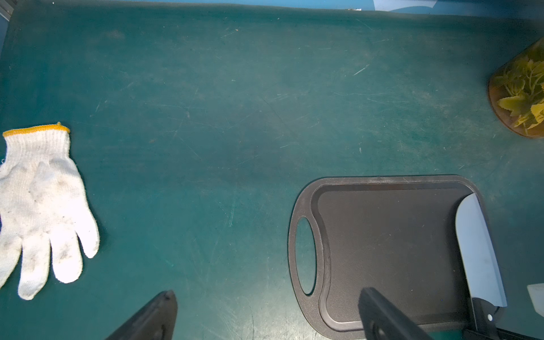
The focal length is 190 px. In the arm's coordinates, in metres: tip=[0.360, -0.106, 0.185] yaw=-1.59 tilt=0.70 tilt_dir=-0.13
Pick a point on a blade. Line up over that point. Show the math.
Blade: pixel (482, 273)
Where the gripper would land: (258, 248)
Gap right in the picture ≈ 0.326 m
Gap up in the picture ≈ -0.036 m
Picture right, in the arm's axes = (cos(yaw), sin(yaw)) = (cos(-1.59), sin(-1.59)) = (-0.019, -1.000)
Picture up, in the arm's axes = (-sin(yaw), cos(yaw)) = (1.000, -0.019)
Move = gap right · picture right + gap up · picture up = 0.326 · (-0.019, -1.000) + (-0.036) · (1.000, -0.019) = (-0.042, -0.325) m
New position = tip + move = (0.360, -0.106) + (-0.042, -0.325) = (0.318, -0.431) m
Distance to move = √((-0.042)² + (-0.325)²) = 0.328 m
Lined up to begin with (within 0.02 m)? 0.328 ≥ 0.02, so no
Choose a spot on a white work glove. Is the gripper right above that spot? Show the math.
White work glove: pixel (44, 208)
Where the gripper would land: (258, 248)
Gap right in the picture ≈ -0.274 m
Gap up in the picture ≈ 0.052 m
Picture right, in the arm's axes = (cos(yaw), sin(yaw)) = (cos(-1.59), sin(-1.59)) = (-0.019, -1.000)
Picture up, in the arm's axes = (-sin(yaw), cos(yaw)) = (1.000, -0.019)
Move = gap right · picture right + gap up · picture up = -0.274 · (-0.019, -1.000) + 0.052 · (1.000, -0.019) = (0.057, 0.273) m
New position = tip + move = (0.360, -0.106) + (0.057, 0.273) = (0.417, 0.167) m
Distance to move = √(0.057² + 0.273²) = 0.279 m
Lined up (within 0.02 m)? 0.279 ≥ 0.02, so no
